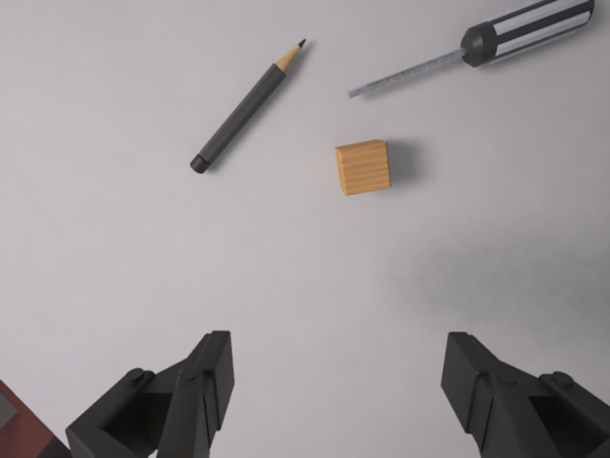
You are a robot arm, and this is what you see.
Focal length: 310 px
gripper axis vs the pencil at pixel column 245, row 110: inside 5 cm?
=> no
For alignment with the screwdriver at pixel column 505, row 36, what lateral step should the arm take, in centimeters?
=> right by 8.2 cm
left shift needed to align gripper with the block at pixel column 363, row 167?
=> no
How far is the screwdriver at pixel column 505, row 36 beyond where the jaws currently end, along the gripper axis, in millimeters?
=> roughly 75 mm
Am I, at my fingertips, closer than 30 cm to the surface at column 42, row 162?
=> yes
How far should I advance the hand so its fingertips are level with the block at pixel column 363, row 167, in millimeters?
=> roughly 71 mm
